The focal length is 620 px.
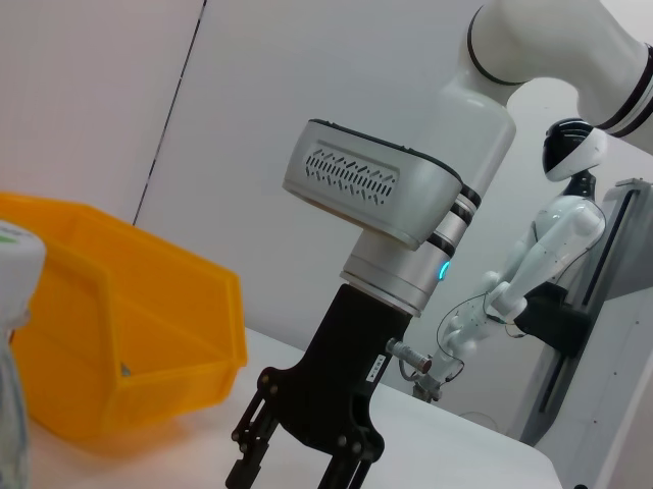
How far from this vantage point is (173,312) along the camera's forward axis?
515 millimetres

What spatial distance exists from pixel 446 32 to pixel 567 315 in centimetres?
134.4

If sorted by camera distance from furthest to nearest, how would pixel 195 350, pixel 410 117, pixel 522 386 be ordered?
pixel 522 386 > pixel 410 117 > pixel 195 350

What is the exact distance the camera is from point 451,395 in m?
2.274

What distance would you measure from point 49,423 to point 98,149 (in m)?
0.418

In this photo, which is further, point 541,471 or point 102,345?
point 541,471

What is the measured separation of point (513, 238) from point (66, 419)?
2.115 meters

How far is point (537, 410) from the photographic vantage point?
196.5 cm

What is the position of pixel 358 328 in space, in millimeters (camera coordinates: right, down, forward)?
(24, 50, 378)

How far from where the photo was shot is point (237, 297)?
1.645 feet

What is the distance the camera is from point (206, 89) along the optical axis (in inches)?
33.02

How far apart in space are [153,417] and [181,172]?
0.493m

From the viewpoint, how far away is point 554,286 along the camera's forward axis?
6.296ft

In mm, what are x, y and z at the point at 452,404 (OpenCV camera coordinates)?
(483, 576, 2274)

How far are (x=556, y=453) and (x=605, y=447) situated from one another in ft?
0.463

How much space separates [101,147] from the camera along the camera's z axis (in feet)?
2.458

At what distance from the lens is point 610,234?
190.1cm

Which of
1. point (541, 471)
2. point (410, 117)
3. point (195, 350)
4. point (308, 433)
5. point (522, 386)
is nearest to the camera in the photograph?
point (308, 433)

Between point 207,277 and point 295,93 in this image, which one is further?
point 295,93

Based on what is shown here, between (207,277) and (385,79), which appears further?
(385,79)

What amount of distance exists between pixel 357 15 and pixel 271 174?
232 millimetres

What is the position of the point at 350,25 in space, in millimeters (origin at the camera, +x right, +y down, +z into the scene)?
(40, -286, 806)

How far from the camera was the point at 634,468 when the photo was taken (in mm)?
2401
